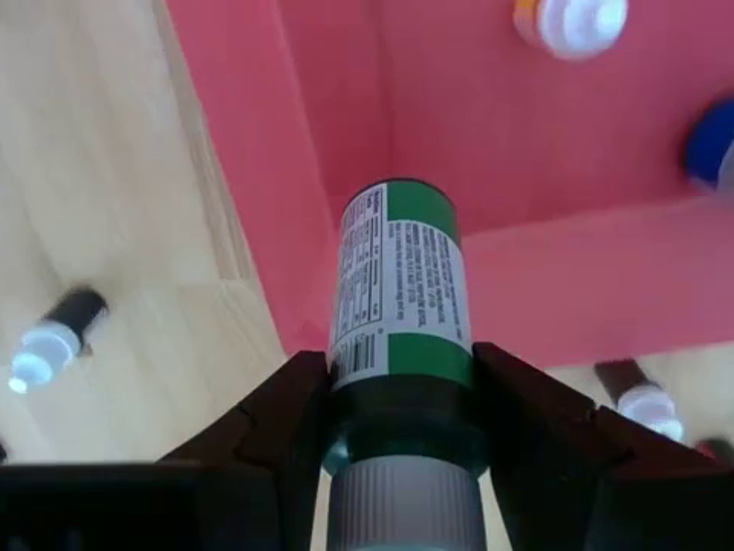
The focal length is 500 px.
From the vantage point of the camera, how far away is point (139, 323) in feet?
0.71

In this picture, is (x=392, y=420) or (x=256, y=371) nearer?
(x=392, y=420)

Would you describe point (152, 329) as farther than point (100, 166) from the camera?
Yes

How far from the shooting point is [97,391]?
0.24 m

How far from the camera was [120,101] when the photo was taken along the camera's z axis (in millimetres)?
166

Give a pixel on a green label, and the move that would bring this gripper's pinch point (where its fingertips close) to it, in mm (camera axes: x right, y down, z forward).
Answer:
(398, 291), offset (-1, -16, -9)

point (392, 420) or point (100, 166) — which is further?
point (100, 166)

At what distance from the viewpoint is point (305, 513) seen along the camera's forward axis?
77 mm

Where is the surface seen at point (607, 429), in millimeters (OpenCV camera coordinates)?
(33, 21, 69)

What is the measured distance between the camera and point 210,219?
0.623 ft

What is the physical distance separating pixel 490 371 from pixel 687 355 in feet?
0.59

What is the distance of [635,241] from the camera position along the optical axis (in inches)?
7.25

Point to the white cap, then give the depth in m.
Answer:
(407,508), 0.072 m

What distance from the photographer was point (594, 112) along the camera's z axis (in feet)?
0.55

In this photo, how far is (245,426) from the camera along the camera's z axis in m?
0.07

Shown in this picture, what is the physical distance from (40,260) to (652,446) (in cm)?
22.1

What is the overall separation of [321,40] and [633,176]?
0.12m

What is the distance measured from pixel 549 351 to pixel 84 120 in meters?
0.17

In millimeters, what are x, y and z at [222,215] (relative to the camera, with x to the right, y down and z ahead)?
(-56, -23, 189)
